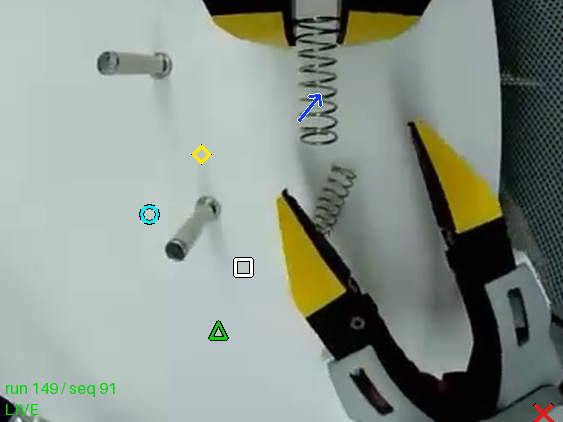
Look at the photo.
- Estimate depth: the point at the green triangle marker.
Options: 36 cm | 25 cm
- 25 cm
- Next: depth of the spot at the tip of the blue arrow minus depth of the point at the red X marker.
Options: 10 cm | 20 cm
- 10 cm
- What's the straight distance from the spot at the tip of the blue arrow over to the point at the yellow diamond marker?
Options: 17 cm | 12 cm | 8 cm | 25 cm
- 8 cm
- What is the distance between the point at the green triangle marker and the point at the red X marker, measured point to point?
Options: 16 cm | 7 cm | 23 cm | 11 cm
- 23 cm
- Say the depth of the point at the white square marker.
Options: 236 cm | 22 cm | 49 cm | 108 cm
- 22 cm
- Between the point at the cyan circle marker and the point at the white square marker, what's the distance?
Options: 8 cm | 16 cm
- 8 cm
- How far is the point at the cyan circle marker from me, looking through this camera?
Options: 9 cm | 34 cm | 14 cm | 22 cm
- 22 cm
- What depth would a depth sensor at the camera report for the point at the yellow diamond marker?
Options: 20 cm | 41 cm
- 20 cm
